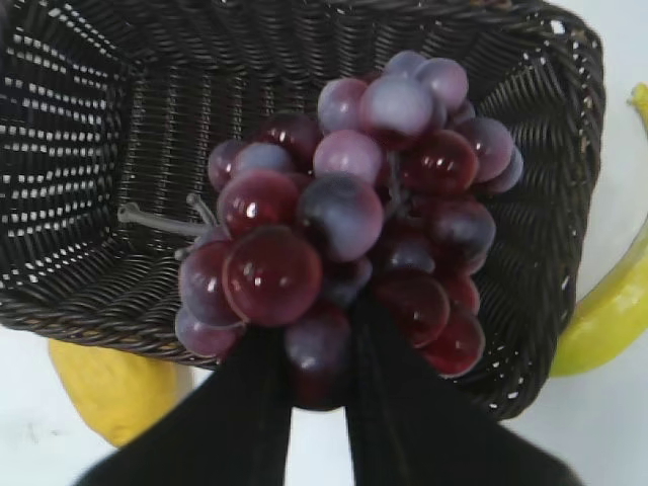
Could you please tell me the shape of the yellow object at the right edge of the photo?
Long and curved
Distance of the spot at pixel 216,450 from camera < 10 cm? (Y/N)
Y
Work out how far the spot at pixel 296,341 is from the camera's viewpoint.
~9.3 cm
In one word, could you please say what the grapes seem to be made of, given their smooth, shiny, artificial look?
Plastic
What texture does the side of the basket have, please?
A woven, wicker-like texture
So how much further back is the grape at 343,213 than the spot at pixel 410,396, then?
~2.3 cm
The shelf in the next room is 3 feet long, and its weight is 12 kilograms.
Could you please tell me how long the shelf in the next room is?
3 feet
